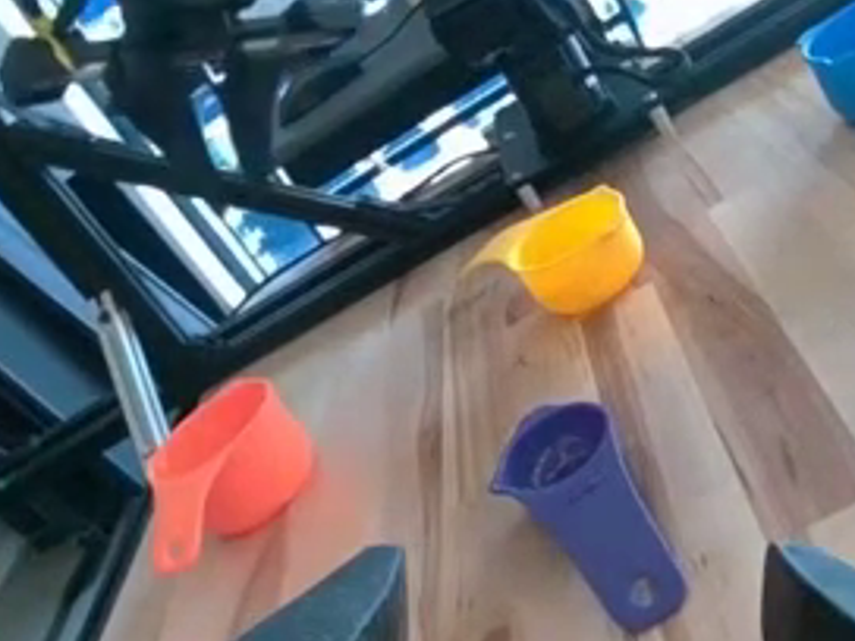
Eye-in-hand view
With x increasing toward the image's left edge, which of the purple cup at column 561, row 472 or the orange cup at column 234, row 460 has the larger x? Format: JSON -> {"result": "the orange cup"}
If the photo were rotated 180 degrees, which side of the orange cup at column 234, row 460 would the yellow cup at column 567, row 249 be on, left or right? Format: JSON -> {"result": "left"}
